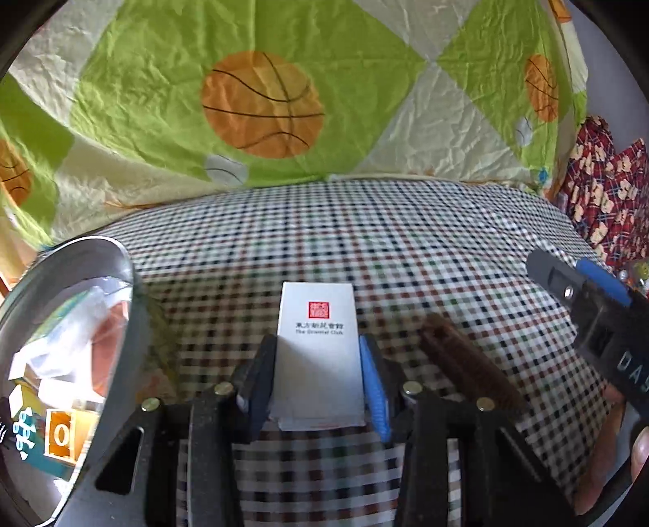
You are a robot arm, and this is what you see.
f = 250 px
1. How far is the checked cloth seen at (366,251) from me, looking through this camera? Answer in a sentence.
The distance from the camera to the checked cloth seen at (366,251) is 9.4 in.
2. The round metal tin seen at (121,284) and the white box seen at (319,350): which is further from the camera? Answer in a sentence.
Out of the round metal tin seen at (121,284) and the white box seen at (319,350), the one further from the camera is the round metal tin.
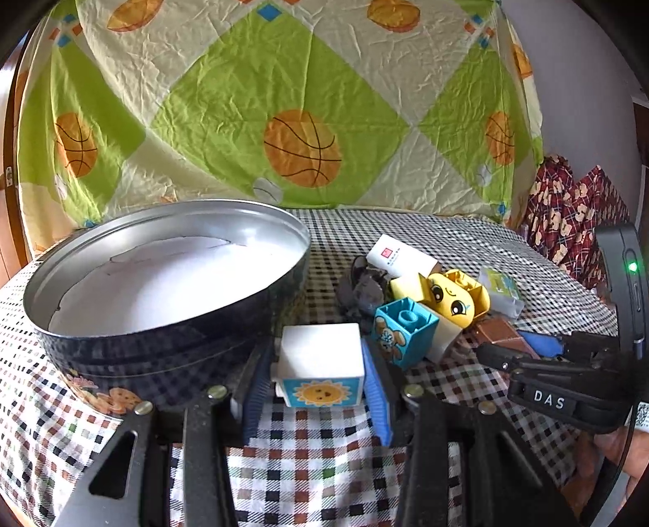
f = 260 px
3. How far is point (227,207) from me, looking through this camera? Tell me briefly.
The distance from the camera to point (227,207) is 11.4 in.
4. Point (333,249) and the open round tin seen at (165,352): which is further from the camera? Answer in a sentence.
Out of point (333,249) and the open round tin seen at (165,352), the one further from the camera is point (333,249).
